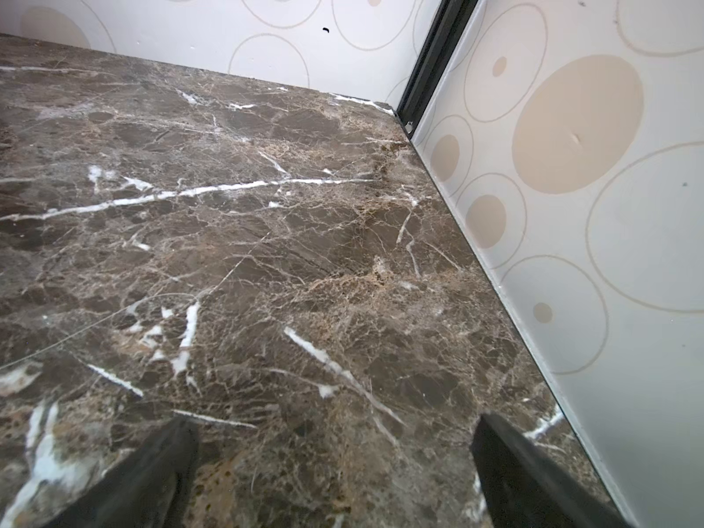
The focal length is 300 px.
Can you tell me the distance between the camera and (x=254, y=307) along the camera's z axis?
18.2cm

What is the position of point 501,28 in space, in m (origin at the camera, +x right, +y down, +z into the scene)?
(0.159, -0.235, 0.323)

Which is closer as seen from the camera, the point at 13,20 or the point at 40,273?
the point at 40,273

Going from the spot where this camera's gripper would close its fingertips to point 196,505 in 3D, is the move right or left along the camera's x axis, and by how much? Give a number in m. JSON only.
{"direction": "left", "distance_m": 0.062}

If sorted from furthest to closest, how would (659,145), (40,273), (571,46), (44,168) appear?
1. (571,46)
2. (659,145)
3. (44,168)
4. (40,273)

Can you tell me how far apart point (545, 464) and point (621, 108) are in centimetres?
26.7

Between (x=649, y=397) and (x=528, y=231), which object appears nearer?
(x=649, y=397)

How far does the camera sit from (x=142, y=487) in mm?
68

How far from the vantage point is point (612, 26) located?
0.235m

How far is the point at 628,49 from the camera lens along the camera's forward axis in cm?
22.6

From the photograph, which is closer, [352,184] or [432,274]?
[432,274]

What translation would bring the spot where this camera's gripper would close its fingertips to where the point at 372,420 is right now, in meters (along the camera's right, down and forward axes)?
(0.016, 0.032, 0.072)

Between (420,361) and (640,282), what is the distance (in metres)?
0.169

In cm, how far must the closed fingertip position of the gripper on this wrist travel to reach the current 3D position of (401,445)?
8.7

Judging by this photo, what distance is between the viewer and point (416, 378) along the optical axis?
7.50 inches

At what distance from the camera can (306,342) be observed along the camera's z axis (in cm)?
18.0

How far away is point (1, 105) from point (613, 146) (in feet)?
1.526

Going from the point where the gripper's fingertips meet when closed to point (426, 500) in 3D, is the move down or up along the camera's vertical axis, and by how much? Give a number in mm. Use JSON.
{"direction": "down", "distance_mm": 63}

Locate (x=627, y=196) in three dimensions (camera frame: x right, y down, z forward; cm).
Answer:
(20.2, -4.6, 22.8)

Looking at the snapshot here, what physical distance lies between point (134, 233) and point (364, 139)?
0.245 m

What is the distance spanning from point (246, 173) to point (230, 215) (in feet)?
0.164

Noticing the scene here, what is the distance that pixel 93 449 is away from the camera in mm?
122

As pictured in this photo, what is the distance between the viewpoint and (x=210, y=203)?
21.7 centimetres

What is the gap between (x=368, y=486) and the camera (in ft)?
0.487

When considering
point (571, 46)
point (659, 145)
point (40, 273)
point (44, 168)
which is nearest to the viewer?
point (40, 273)

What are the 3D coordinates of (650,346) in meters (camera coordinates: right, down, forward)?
(0.206, 0.053, 0.216)

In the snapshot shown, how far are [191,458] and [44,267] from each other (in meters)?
0.147
